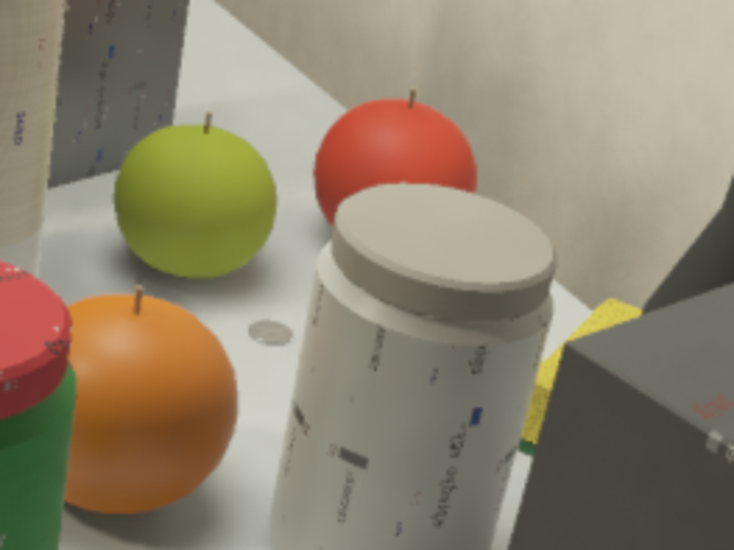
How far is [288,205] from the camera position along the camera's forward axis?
2.738ft

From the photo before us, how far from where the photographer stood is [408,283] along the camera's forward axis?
0.496 meters

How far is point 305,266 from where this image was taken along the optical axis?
2.546 ft

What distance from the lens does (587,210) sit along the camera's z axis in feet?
3.045

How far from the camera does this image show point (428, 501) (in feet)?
1.731

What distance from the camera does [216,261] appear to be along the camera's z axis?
0.718 m

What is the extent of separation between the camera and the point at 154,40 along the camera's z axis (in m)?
0.812
